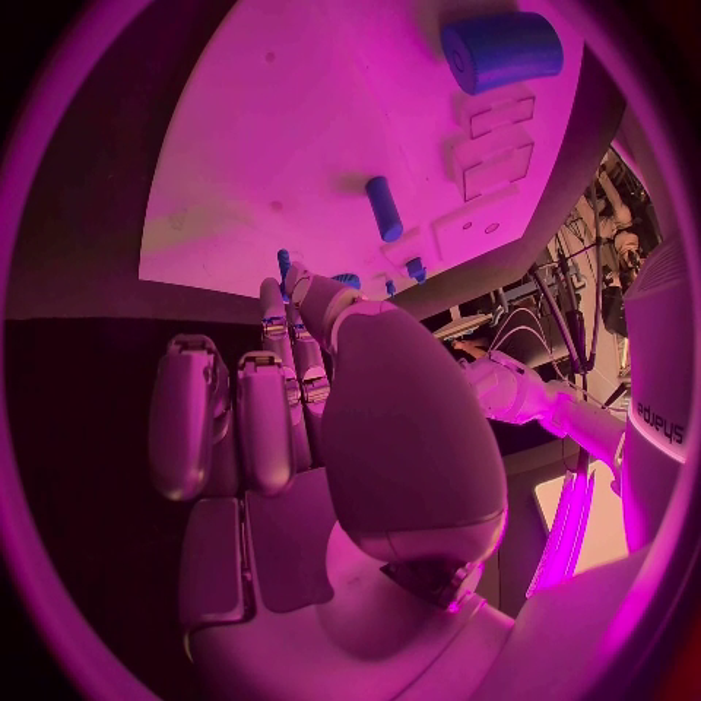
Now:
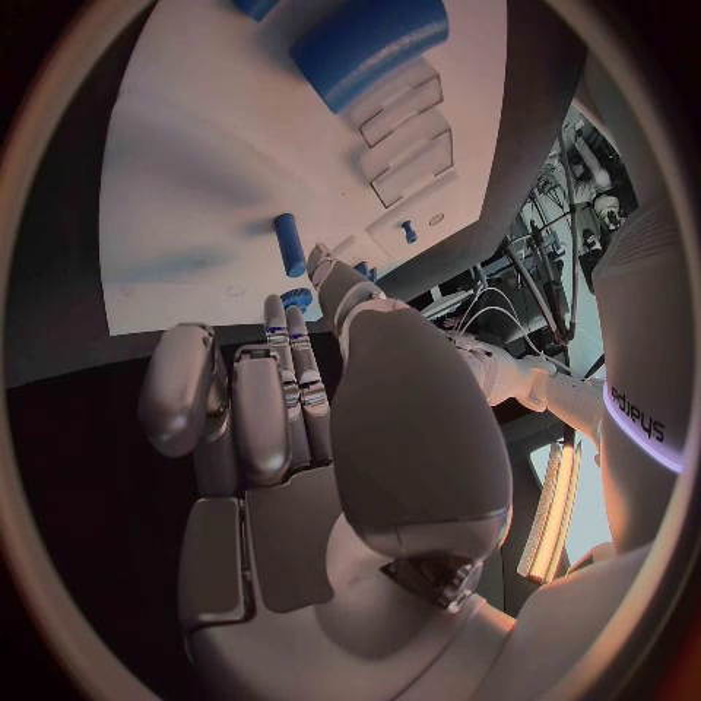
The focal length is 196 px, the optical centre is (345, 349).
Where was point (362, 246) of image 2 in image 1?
[423, 240]
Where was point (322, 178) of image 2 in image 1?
[418, 156]
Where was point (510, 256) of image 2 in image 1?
[538, 281]
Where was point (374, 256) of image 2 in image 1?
[429, 254]
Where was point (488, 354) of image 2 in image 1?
[520, 371]
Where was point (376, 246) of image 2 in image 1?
[433, 243]
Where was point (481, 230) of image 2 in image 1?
[519, 249]
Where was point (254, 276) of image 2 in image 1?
[318, 246]
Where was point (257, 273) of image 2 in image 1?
[322, 243]
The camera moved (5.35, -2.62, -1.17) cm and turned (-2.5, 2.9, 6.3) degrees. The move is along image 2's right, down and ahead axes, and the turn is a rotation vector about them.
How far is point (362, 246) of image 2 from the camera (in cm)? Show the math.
In image 1: (423, 240)
Lens distortion: too large to triangulate
Depth by eye ~ 23.0 cm
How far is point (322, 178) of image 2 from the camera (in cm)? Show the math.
In image 1: (418, 156)
Lens distortion: too large to triangulate
Depth by eye ~ 12.4 cm
